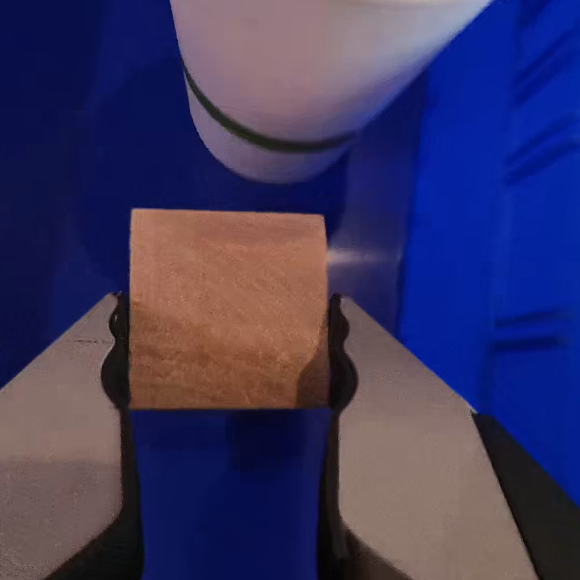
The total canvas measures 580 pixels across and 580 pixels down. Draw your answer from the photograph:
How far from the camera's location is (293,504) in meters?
0.17

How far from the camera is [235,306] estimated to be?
0.433 ft

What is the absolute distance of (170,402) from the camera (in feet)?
0.40

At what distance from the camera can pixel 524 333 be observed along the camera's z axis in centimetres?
13.5

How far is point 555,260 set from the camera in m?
0.13

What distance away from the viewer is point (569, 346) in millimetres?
122

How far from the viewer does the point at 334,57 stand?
0.365 ft

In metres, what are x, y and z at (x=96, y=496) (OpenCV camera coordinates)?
(-0.028, 0.030, 0.069)

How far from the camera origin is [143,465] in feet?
0.55

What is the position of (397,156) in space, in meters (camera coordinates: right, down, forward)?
(0.038, -0.047, 0.207)

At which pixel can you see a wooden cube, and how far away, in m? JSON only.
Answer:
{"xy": [222, 312], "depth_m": 0.131}
